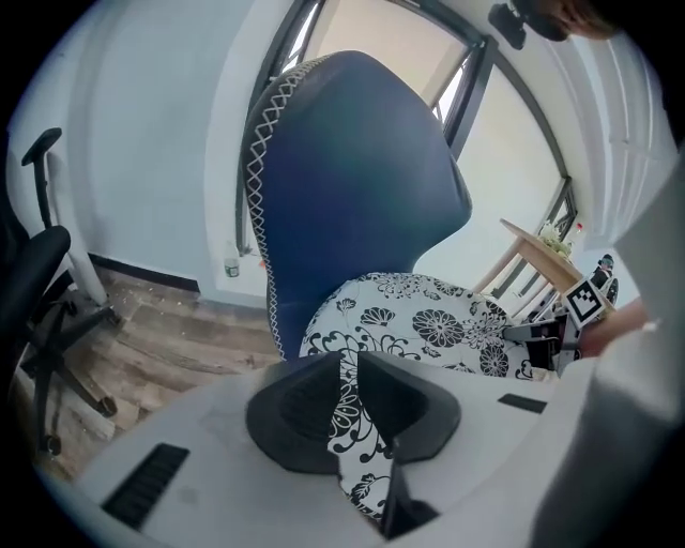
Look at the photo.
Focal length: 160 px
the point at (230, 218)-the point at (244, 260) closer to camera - the point at (230, 218)
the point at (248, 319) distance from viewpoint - 0.633 m
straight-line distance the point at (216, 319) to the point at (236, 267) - 0.242 m
